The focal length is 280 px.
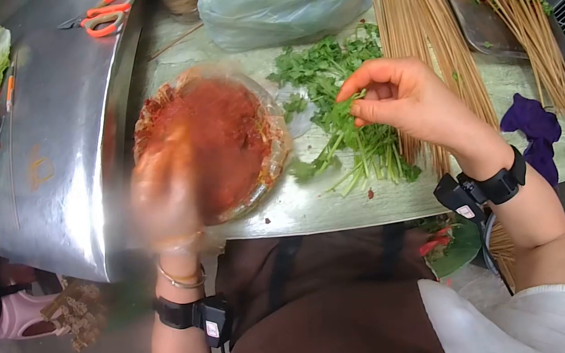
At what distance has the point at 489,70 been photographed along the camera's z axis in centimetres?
41.2

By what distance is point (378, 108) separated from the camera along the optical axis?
9.30 inches

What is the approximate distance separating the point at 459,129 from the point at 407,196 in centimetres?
21.1

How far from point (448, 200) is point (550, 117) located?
1.323 feet

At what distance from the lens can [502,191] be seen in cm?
21.6

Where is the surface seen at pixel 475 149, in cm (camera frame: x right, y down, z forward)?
(16.5, -2.0, 20.1)

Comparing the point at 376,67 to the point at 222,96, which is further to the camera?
the point at 222,96

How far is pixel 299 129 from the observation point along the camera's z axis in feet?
1.334

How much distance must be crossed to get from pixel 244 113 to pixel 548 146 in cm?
55.7

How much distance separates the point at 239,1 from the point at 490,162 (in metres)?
0.356

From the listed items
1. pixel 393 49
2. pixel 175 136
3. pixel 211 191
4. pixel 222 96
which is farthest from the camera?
pixel 393 49

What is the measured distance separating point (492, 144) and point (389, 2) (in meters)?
0.380

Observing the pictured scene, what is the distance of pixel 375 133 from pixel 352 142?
0.038 meters

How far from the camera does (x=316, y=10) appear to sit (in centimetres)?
35.0

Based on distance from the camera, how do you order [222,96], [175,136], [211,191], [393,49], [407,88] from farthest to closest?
[393,49] → [222,96] → [211,191] → [175,136] → [407,88]

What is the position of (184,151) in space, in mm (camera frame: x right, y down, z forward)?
(-95, -22, 257)

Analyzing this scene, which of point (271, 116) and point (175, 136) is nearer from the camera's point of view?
point (175, 136)

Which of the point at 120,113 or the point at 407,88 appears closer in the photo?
the point at 407,88

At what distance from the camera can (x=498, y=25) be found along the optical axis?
435 millimetres

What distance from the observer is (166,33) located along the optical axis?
45.5 cm

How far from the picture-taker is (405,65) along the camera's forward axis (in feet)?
0.690

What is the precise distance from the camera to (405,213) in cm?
39.1

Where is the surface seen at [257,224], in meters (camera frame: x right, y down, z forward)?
(-0.037, 0.070, 0.403)
